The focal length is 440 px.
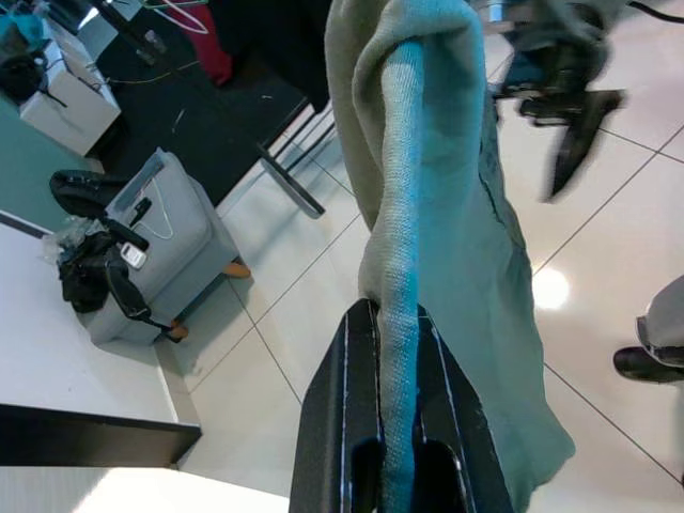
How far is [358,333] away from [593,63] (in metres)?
0.34

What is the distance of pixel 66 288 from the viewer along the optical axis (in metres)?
1.19

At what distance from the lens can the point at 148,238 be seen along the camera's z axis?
48.91 inches

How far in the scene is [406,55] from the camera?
8.7 centimetres

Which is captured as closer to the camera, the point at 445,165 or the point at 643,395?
the point at 445,165

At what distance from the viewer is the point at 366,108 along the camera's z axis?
0.10 metres

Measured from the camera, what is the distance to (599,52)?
1.037 feet

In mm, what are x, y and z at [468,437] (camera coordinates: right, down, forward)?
(19, 28, 67)

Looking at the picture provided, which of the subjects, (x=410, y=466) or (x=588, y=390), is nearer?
(x=410, y=466)

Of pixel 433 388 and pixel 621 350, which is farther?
pixel 621 350

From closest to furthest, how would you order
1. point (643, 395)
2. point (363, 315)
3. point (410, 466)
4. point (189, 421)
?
1. point (410, 466)
2. point (363, 315)
3. point (643, 395)
4. point (189, 421)

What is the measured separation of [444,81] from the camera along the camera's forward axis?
10.2 cm

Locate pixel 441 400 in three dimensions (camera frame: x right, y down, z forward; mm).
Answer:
(16, 23, 69)

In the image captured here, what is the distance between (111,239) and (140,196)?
180 mm

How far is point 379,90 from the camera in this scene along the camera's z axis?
9.8 cm

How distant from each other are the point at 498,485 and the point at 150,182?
1.49 meters

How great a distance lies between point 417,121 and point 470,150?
41 millimetres

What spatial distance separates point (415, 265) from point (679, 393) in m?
1.03

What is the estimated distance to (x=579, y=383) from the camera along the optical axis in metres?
0.92

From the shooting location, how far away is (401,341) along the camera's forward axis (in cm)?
7.0

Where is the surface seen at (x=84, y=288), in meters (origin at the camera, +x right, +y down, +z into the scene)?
(-0.725, 0.084, 1.194)

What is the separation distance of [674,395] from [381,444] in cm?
103.5

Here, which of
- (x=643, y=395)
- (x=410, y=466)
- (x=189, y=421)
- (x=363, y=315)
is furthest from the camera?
(x=189, y=421)
